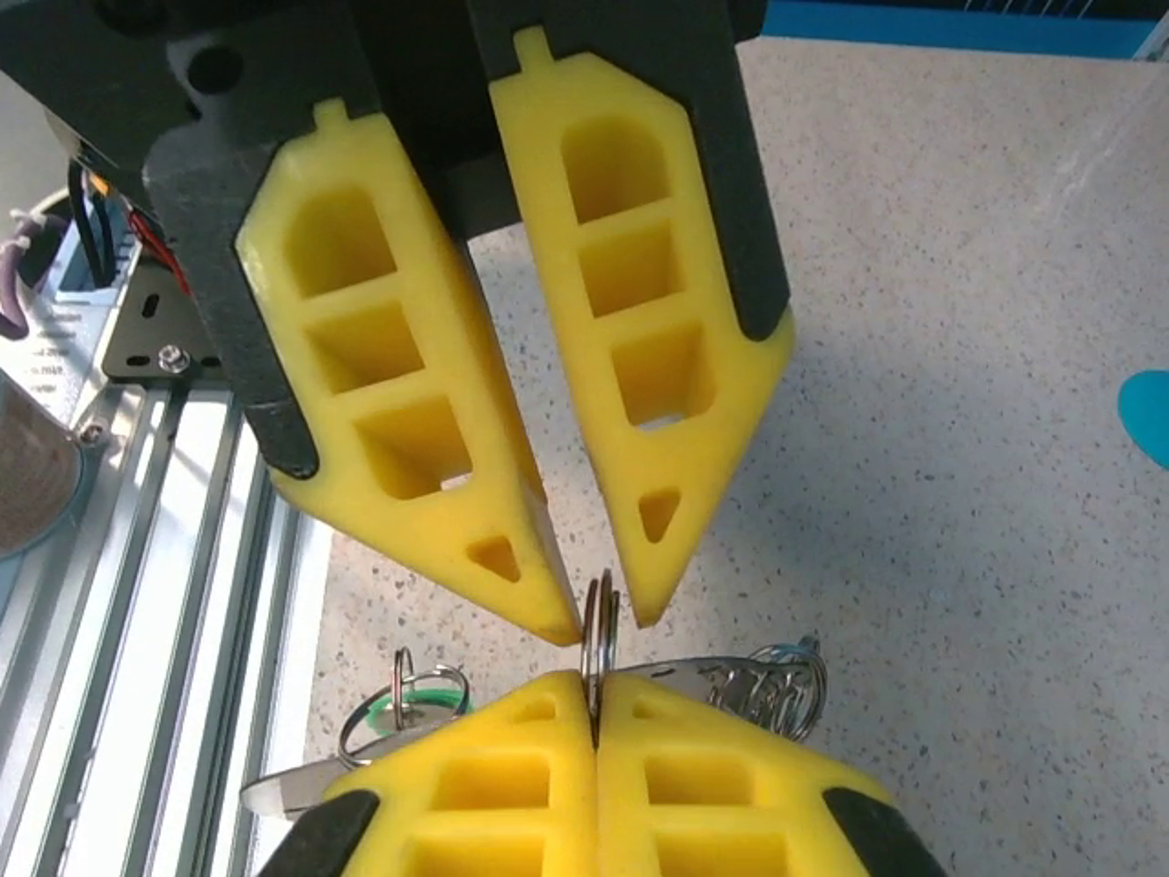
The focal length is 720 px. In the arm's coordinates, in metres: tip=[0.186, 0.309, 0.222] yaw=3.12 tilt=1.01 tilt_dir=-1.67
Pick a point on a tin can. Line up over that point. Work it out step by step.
Tin can: at (39, 448)
Where the gripper would land: (531, 821)
Error right in the picture ≈ -0.208 m
Error up in the picture ≈ 0.133 m
Picture right, in the arm's axes = (cos(yaw), sin(yaw)) = (cos(3.12), sin(3.12)) = (-1.000, 0.022)
Picture up, in the arm's axes = (-sin(yaw), cos(yaw)) = (-0.022, -1.000)
Move = error right × picture right + error up × picture up = -0.208 × (-1.000, 0.022) + 0.133 × (-0.022, -1.000) = (0.205, -0.138) m
Goal = tip + move = (0.186, 0.309) + (0.205, -0.138) = (0.391, 0.171) m
Distance to move = √(0.205² + (-0.138)²) = 0.247 m
Already lined up (within 0.02 m)? 0.247 ≥ 0.02, so no
